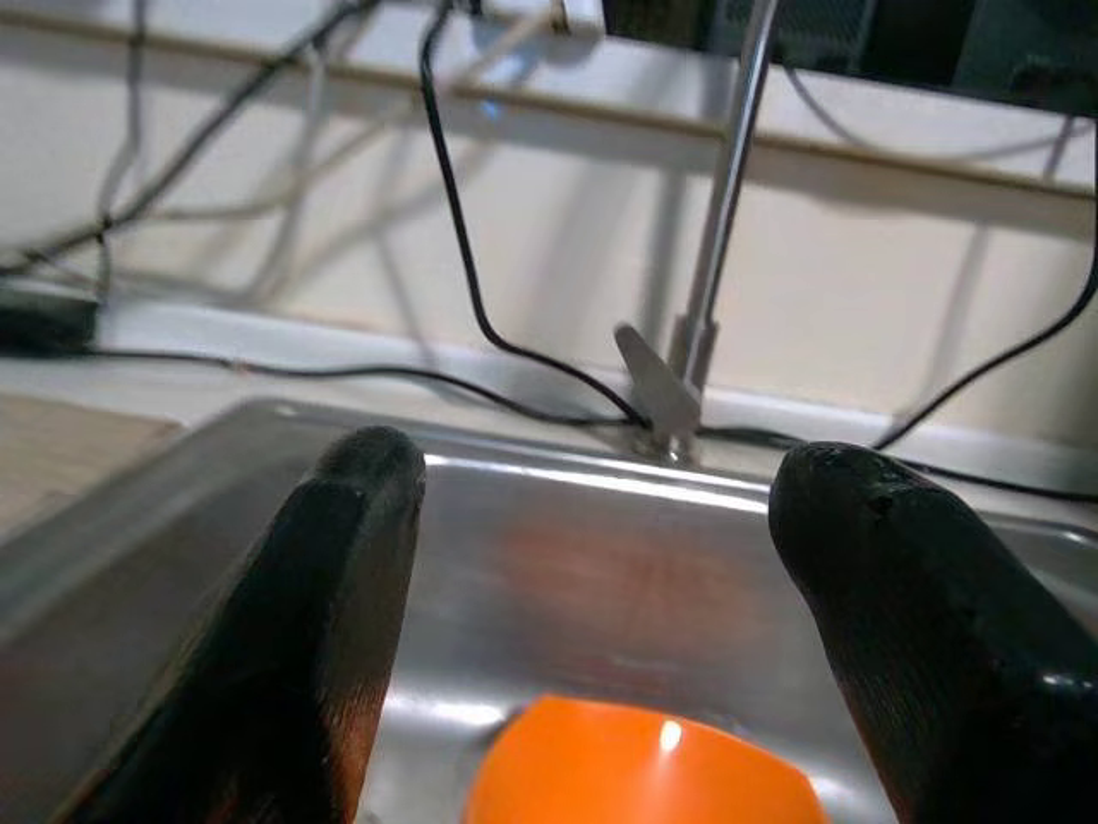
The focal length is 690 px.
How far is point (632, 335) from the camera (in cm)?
39.0
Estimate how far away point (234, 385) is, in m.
0.44
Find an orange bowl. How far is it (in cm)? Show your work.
Location: (699, 773)
Edge pixels: (486, 759), (781, 759)
Size in pixels = 781 − 486 = 295 px
Actual size ≈ 16.0 cm
Depth = focal length × actual size / size in pixels = 690 × 16.0 / 295 = 37.4 cm
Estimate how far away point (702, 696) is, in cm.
42.3
